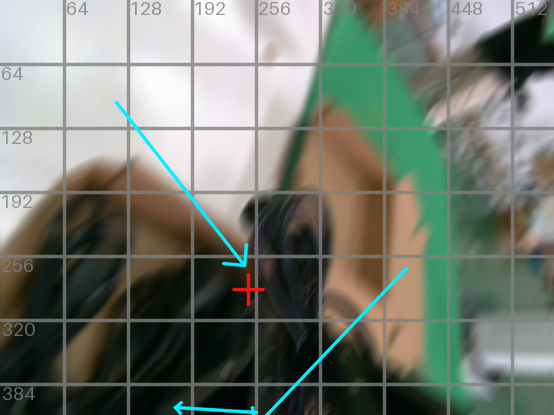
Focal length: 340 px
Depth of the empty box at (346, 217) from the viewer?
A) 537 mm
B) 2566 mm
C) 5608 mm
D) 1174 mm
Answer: A
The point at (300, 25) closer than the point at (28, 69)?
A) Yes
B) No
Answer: B
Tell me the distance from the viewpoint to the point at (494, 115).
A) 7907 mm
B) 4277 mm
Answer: B
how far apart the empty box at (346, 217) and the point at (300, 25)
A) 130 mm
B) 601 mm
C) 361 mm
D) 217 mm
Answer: C
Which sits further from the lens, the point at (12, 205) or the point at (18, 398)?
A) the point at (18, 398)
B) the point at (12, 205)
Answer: B
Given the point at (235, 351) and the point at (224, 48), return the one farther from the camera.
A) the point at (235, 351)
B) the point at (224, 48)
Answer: B
